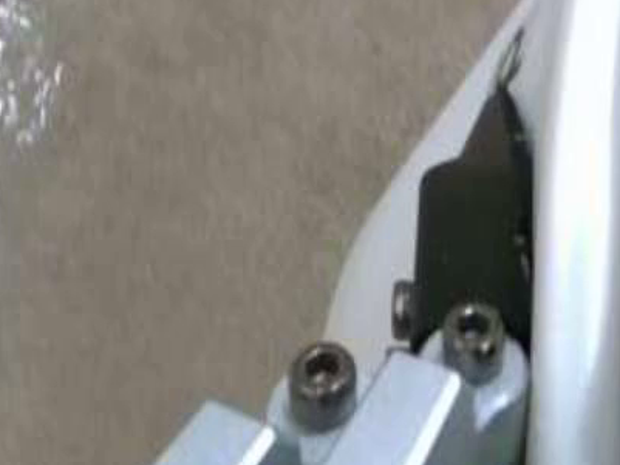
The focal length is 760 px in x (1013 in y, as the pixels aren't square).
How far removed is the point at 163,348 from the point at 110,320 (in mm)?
36

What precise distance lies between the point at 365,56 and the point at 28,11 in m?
0.248

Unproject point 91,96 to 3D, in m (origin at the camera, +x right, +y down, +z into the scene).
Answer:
(-0.150, -0.074, 0.572)

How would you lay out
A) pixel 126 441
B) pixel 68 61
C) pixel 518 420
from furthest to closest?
1. pixel 68 61
2. pixel 126 441
3. pixel 518 420

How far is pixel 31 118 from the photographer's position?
56.0 centimetres

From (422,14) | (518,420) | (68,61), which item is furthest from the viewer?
(422,14)

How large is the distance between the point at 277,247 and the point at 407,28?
19.2 cm

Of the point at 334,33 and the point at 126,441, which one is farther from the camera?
the point at 334,33

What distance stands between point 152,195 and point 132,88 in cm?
6.5

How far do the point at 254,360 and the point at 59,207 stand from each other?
0.150 meters

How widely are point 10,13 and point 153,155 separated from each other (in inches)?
4.98

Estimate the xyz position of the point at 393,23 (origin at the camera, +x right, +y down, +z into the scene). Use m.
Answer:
(0.072, -0.135, 0.641)

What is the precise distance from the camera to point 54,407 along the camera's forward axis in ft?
1.671

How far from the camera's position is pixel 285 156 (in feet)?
1.924

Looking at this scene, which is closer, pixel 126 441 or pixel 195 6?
pixel 126 441

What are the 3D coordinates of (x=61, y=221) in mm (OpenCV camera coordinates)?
(-160, -7, 543)

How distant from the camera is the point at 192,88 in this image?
58.8 cm

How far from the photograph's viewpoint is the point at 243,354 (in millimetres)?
538

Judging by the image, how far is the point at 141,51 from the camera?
0.589m

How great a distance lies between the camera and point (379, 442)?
0.262 feet

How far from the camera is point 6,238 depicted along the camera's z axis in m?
0.533

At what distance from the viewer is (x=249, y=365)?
53.7 cm

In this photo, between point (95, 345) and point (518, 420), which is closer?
point (518, 420)
